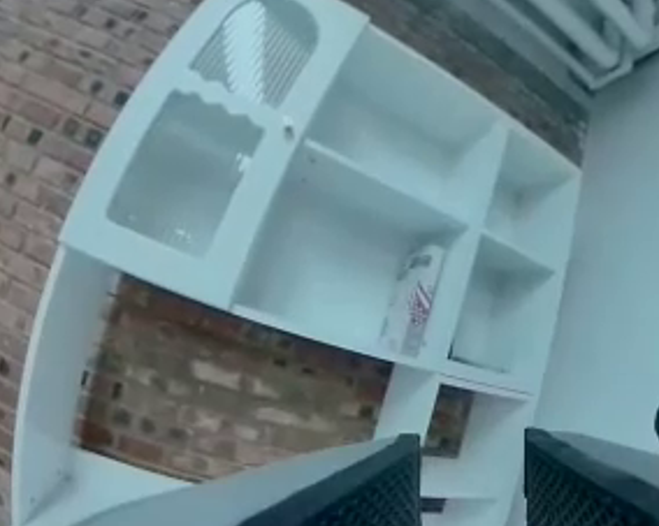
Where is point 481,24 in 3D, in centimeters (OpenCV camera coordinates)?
(52.5, -95.7, 112.4)

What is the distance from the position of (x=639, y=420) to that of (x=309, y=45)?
120.7 centimetres

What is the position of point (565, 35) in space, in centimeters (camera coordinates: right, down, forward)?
(81.4, -89.2, 97.2)

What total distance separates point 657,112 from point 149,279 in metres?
1.56

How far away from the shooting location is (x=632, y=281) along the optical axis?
31.09 inches

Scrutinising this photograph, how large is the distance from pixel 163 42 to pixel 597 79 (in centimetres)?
148.5

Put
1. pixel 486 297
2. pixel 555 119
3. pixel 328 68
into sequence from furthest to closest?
pixel 555 119 → pixel 486 297 → pixel 328 68

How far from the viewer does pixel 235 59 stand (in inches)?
24.28

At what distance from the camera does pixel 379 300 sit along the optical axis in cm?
88.9

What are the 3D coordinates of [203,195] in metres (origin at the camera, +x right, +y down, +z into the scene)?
(-0.209, -0.107, 0.594)

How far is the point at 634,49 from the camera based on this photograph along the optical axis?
821 millimetres

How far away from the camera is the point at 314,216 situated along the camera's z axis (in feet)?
2.88

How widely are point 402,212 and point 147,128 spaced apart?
51.6 centimetres

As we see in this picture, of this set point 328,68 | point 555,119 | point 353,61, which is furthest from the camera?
point 555,119

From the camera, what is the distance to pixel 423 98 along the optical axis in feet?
2.67

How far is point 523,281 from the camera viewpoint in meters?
0.83

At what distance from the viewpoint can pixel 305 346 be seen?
91.2 centimetres

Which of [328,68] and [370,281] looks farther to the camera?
[370,281]

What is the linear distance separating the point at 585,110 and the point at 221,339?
1672 millimetres

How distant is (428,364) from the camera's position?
0.66 metres

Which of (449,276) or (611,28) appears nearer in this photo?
(449,276)

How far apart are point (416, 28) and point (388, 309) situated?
0.95 m
